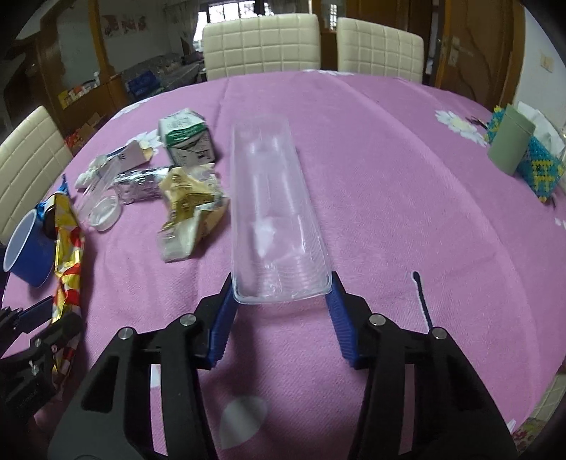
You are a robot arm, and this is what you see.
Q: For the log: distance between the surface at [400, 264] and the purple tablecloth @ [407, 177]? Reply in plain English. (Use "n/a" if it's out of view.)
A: I'd say 10.3 cm.
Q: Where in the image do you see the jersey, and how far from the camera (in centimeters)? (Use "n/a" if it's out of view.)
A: n/a
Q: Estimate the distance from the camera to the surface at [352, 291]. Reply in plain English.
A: Roughly 12.4 cm.
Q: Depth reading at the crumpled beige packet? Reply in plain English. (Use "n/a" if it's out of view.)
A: Depth: 13.9 cm.
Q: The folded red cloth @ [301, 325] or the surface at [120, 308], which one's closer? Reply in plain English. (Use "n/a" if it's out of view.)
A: n/a
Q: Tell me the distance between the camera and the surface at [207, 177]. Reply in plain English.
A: Maybe 16.5 cm.
